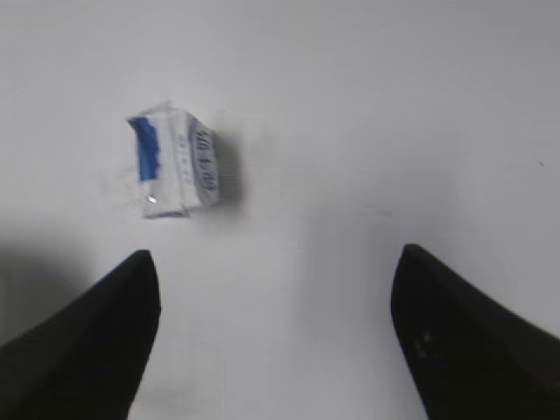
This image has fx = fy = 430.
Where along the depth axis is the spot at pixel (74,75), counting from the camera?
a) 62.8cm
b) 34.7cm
b
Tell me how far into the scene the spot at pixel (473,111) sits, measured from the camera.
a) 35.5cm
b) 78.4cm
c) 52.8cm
a
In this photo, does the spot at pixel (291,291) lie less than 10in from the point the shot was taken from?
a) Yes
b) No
b
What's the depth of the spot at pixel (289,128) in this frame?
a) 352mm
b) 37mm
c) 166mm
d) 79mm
a
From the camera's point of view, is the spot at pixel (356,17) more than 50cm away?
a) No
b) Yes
a
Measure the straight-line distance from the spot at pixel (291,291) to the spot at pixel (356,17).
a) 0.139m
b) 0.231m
b
